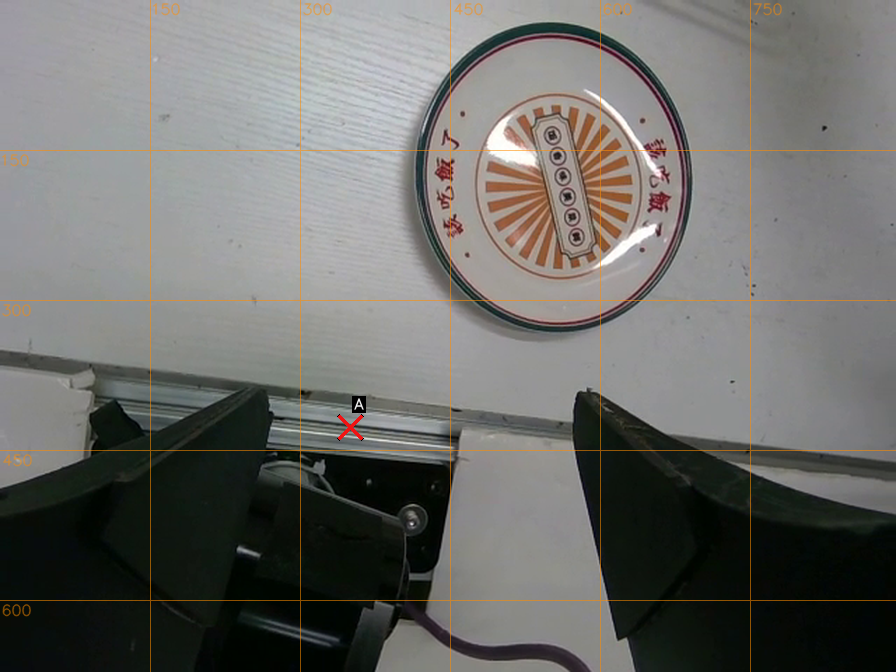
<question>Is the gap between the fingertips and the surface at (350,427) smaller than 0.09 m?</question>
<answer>No.</answer>
